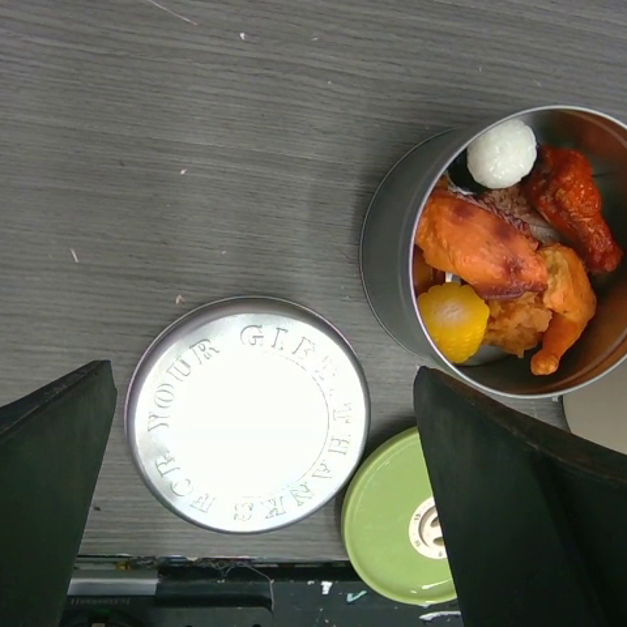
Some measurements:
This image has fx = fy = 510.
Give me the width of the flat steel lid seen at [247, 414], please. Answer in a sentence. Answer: I'd say 0.130 m.
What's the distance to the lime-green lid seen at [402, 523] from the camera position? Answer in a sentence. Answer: The lime-green lid seen at [402, 523] sits about 0.302 m away.
